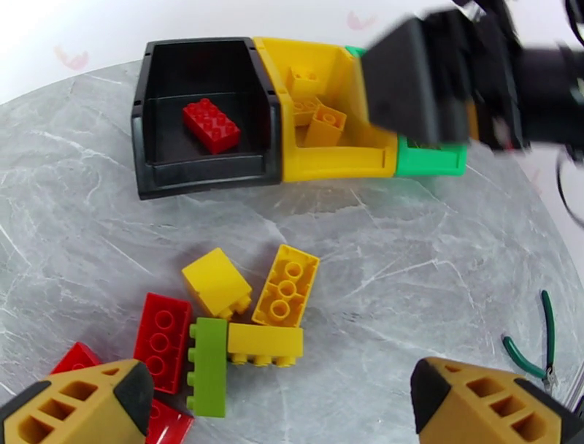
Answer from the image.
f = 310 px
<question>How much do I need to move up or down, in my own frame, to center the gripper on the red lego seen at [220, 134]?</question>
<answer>Up: 36 millimetres.</answer>
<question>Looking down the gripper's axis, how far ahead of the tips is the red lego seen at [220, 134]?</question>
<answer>232 millimetres.</answer>
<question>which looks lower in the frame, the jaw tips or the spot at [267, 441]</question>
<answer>The spot at [267, 441].</answer>
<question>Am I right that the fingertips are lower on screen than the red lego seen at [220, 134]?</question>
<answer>Yes.</answer>
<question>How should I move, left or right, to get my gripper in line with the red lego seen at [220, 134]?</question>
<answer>Left.</answer>
